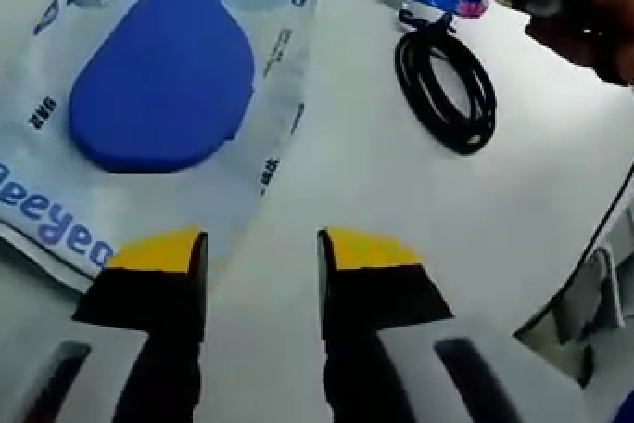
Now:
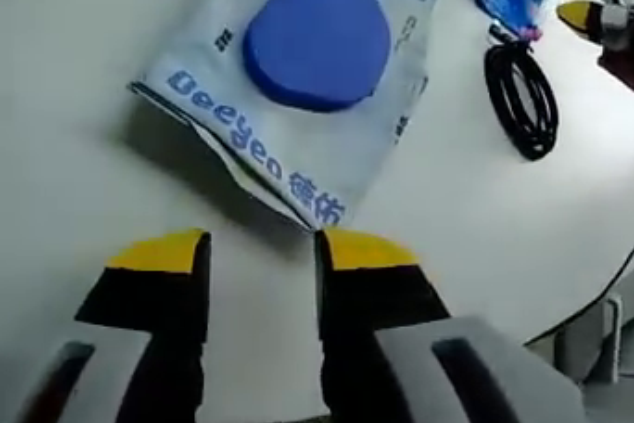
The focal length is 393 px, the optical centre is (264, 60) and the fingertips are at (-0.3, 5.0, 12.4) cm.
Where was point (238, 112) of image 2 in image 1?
[52, 200]
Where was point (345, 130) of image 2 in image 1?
[200, 187]
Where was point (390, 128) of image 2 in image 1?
[255, 176]
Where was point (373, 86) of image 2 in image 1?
[234, 126]
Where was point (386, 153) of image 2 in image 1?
[253, 206]
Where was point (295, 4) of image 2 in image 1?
[129, 50]
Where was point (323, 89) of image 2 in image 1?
[164, 148]
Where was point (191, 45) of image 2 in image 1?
[4, 128]
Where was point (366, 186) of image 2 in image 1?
[230, 251]
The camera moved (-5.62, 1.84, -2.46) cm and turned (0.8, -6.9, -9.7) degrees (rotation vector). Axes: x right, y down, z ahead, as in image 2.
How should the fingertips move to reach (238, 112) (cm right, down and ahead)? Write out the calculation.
In image 1: (52, 200)
Lens distortion: too large to triangulate
Depth ≈ 14.7 cm
Right of the camera = (x − centre x) × depth / focal length = (238 − 264) × 14.7 / 393 = -1.0 cm
Down from the camera = (y − centre y) × depth / focal length = (112 − 60) × 14.7 / 393 = 1.9 cm
From the fingertips = (right, down, depth) − fingertips = (-1.0, 1.9, 14.7) − (-0.3, 5.0, 12.4) = (-0.7, -3.1, 2.3) cm
Between the fingers? no
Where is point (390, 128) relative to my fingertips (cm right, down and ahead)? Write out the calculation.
In image 1: (255, 176)
Lens distortion: small
Without the rotation = (255, 176) rotated by (-0.8, 6.9, 9.7) degrees = (282, 183)
Parallax in x = 282 − 390 = -108 px
Pixels from centre = 282 − 264 = 18 px
Depth = (focal length × move right − pixels from centre × move ahead) / parallax = (393 × (-5.62) − 18 × (-2.46)) / (-108) = (-2208.66 − (-44.28)) / (-108) = -2164.38 / (-108) = 20.0 cm
Right of the camera ≈ 6.7 cm
Down from the camera ≈ 3.7 cm
From the fingertips = (right, down, depth) − fingertips = (6.7, 3.7, 20.0) − (-0.3, 5.0, 12.4) = (7.0, -1.3, 7.6) cm
Between the fingers? no
